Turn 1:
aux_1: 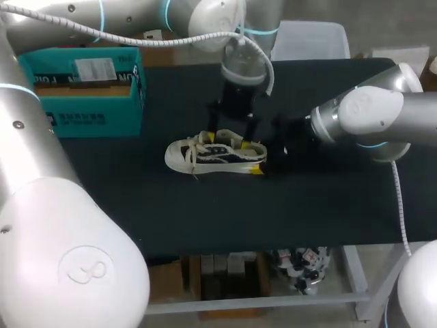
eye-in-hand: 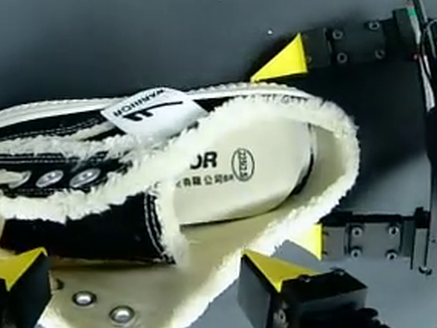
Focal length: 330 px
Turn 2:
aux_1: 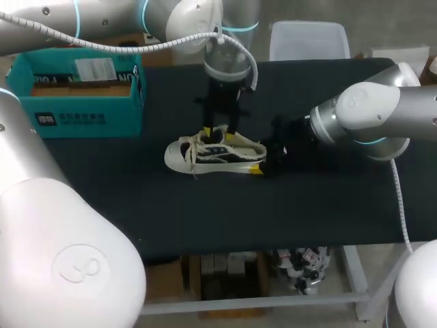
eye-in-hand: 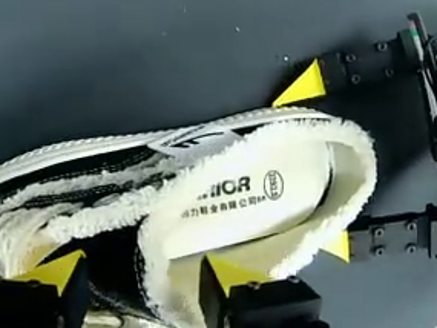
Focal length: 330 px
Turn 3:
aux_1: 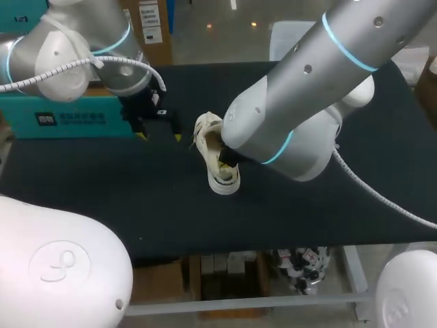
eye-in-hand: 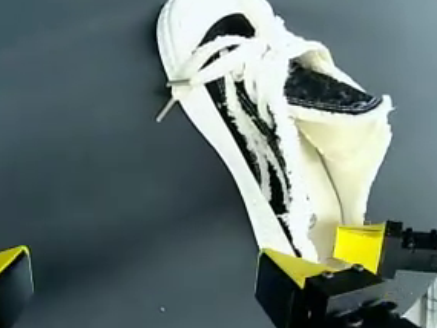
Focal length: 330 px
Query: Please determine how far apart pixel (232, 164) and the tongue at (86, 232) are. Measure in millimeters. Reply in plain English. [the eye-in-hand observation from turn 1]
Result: About 80mm apart.
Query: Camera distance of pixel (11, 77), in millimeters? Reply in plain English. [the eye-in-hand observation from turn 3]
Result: It's about 195mm away.
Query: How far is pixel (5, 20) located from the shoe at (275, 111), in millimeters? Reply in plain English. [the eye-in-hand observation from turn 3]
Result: ~212mm
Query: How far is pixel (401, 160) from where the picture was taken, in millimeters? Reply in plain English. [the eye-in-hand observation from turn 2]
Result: Roughly 219mm from the viewpoint.
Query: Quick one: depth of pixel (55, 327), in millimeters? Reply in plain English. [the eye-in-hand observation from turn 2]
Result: 71mm.
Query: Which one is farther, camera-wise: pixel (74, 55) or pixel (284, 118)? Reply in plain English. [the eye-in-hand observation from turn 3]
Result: I'd go with pixel (74, 55).
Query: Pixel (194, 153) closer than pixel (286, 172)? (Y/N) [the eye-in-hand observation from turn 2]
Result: Y
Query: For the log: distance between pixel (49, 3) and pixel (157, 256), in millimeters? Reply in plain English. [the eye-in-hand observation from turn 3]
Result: About 216mm apart.
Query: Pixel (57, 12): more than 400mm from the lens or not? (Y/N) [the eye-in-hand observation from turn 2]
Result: N
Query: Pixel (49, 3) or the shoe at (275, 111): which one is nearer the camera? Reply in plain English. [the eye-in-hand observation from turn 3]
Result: That would be the shoe at (275, 111).
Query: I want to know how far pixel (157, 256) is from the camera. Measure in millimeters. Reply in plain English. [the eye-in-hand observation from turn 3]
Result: Its depth is about 226mm.
